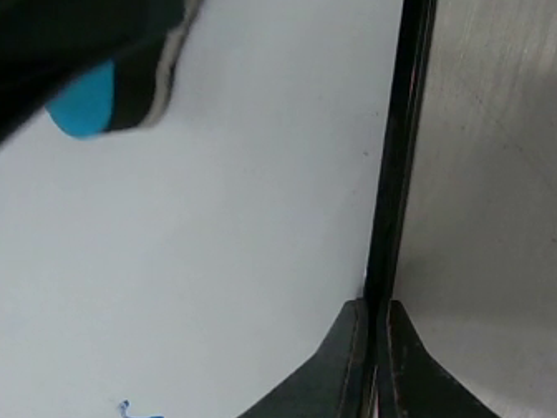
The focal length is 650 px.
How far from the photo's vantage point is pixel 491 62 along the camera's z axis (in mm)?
130

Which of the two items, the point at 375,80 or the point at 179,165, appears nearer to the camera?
the point at 375,80

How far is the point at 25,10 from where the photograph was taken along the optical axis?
116mm

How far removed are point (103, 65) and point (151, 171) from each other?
0.04m

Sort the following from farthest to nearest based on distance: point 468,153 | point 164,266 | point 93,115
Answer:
point 164,266, point 93,115, point 468,153

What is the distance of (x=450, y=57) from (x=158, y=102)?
0.240 ft

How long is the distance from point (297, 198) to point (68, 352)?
0.11m

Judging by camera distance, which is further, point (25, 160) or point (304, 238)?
point (25, 160)

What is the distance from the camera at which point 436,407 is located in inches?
3.26

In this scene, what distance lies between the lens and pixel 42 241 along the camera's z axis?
215 mm

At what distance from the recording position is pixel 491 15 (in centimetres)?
12.8

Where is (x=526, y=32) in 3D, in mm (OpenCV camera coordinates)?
(49, -35, 125)

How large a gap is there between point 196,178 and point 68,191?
0.05 m

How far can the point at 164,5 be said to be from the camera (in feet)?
0.46

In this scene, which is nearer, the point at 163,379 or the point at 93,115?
the point at 93,115

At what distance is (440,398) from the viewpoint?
0.281ft

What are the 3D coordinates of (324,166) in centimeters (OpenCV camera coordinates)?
(1.1, -1.0, 15.7)

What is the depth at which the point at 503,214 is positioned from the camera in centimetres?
13.5

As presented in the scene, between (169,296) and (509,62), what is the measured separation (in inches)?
4.55

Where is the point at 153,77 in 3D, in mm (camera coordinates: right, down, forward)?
(-29, -31, 160)

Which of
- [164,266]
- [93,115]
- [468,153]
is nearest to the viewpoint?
[468,153]

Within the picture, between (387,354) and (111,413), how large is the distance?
141mm

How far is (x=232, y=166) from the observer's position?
17.0 centimetres
